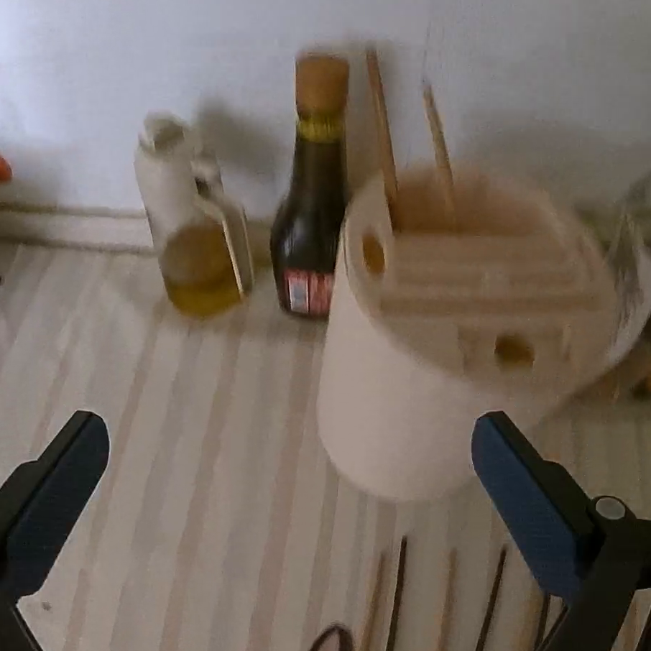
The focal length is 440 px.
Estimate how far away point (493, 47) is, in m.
0.25
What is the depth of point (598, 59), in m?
0.23
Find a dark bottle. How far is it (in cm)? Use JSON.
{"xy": [306, 227], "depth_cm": 31.6}
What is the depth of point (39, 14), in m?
0.26
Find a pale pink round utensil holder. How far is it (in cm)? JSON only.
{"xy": [498, 314], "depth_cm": 17.0}
